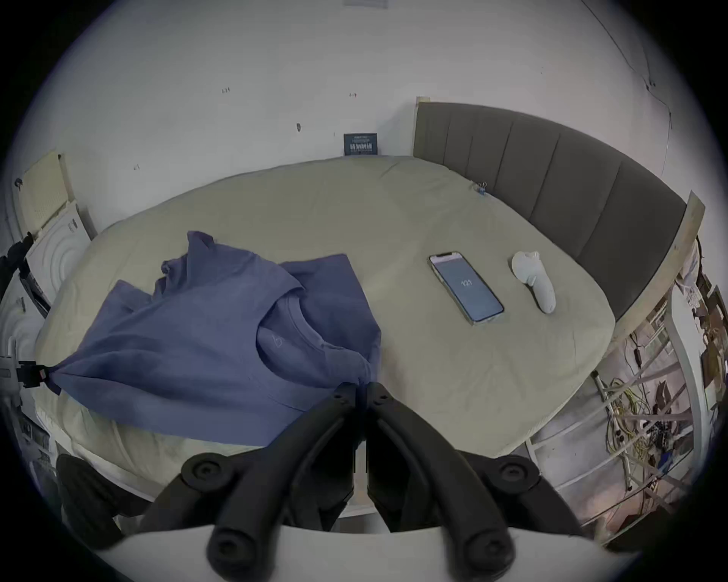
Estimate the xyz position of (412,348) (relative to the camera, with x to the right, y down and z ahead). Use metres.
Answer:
(0.058, 0.068, 0.250)

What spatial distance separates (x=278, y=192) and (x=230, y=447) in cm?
65.3

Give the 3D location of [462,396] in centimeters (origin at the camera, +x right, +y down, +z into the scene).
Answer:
(10.9, 11.7, 20.6)

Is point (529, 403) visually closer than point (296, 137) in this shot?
Yes

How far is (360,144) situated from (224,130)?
706 millimetres

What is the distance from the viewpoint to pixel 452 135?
0.627 meters

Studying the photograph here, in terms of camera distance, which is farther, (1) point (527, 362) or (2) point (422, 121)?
(2) point (422, 121)

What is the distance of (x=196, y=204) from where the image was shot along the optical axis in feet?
1.987

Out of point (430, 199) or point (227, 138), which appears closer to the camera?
point (430, 199)

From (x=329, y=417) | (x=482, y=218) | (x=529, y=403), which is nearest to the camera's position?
(x=329, y=417)

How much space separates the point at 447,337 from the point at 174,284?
0.435 m

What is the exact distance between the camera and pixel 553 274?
30.9 centimetres

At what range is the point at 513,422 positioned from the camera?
176mm

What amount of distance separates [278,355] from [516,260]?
0.421 m

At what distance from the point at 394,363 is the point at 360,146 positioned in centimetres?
112.1

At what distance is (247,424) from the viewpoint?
6.43 inches

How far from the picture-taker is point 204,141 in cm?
69.9

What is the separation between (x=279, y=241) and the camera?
1.291 feet

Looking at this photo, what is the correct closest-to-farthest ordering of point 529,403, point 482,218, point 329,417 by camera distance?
point 329,417 < point 529,403 < point 482,218

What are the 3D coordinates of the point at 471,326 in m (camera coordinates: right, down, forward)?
(0.146, 0.048, 0.267)

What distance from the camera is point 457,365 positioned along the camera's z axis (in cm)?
23.2

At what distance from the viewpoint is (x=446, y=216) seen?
454 millimetres

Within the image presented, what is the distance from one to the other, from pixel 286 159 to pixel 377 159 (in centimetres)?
46.6
